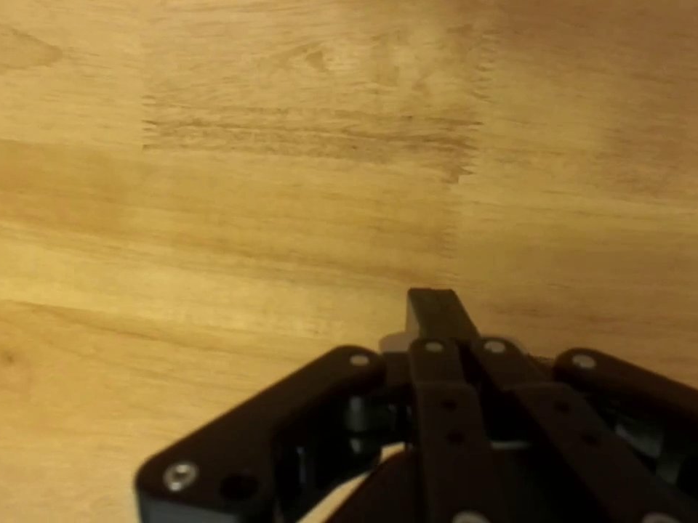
Find the distance between point column 238, row 213 and the camera. -> 8.9 inches
Find the distance between point column 155, row 232 and the camera. -> 9.1 inches
Find the distance between point column 566, row 306 and the camera. -> 8.8 inches
Find the distance between point column 123, row 379 and the camera. -> 10.2 inches
